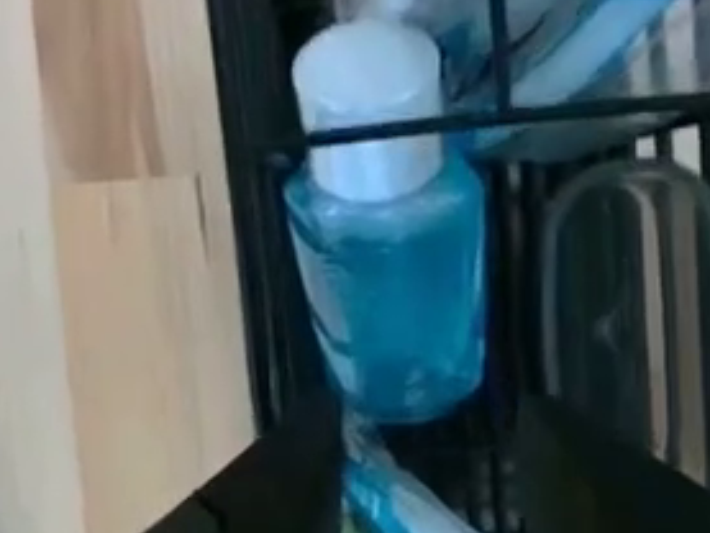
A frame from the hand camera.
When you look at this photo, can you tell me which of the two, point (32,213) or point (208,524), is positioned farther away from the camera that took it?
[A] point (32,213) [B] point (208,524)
[A] point (32,213)
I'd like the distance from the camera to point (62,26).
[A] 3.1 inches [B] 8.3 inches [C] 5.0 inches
[B] 8.3 inches
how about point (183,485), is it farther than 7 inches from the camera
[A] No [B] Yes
[B] Yes
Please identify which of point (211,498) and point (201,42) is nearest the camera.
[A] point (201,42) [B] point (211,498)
[B] point (211,498)
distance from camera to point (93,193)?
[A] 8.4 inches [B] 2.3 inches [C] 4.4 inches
[A] 8.4 inches
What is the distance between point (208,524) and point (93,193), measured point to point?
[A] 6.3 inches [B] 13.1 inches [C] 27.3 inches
[A] 6.3 inches
